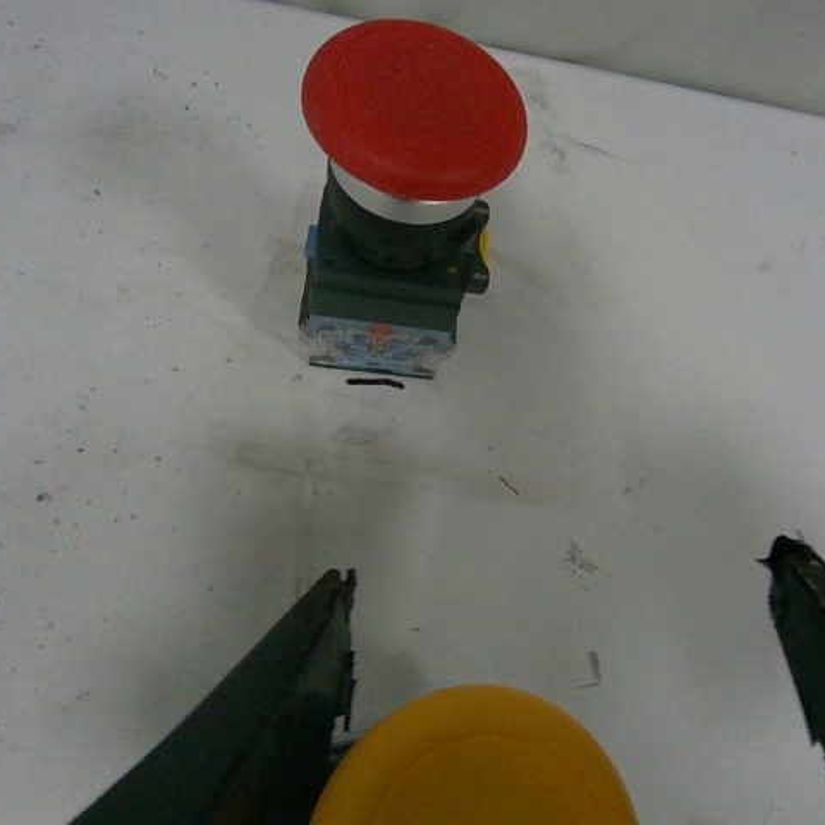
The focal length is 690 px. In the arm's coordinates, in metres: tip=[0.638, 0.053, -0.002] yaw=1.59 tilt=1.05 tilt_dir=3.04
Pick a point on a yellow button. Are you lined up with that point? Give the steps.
Yellow button: at (475, 757)
Spot straight below the gripper: (450, 649)
Gap right in the image ≈ -0.011 m (as if seen from straight overhead; perspective puts the point's pixel right of the landing spot)
Gap up in the image ≈ -0.026 m
Image right, in the arm's axes = (cos(yaw), sin(yaw)) = (cos(1.59), sin(1.59)) = (-0.019, 1.000)
Image up, in the arm's axes = (-sin(yaw), cos(yaw)) = (-1.000, -0.019)
Move = gap right * image right + gap up * image up = -0.011 * (-0.019, 1.000) + (-0.026) * (-1.000, -0.019) = (0.026, -0.011) m
Goal = tip + move = (0.638, 0.053) + (0.026, -0.011) = (0.664, 0.042) m
Distance to move = sqrt(0.026^2 + (-0.011)^2) = 0.028 m
Lined up (within 0.02 m)? 0.028 >= 0.02, so no
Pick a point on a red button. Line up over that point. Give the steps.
Red button: at (413, 109)
Spot straight below the gripper: (450, 649)
Gap right in the image ≈ -0.025 m
Gap up in the image ≈ 0.070 m
Image right, in the arm's axes = (cos(yaw), sin(yaw)) = (cos(1.59), sin(1.59)) = (-0.019, 1.000)
Image up, in the arm's axes = (-sin(yaw), cos(yaw)) = (-1.000, -0.019)
Move = gap right * image right + gap up * image up = -0.025 * (-0.019, 1.000) + 0.070 * (-1.000, -0.019) = (-0.070, -0.026) m
Goal = tip + move = (0.638, 0.053) + (-0.070, -0.026) = (0.568, 0.027) m
Distance to move = sqrt((-0.070)^2 + (-0.026)^2) = 0.075 m
Lined up already (within 0.02 m)? 0.075 >= 0.02, so no
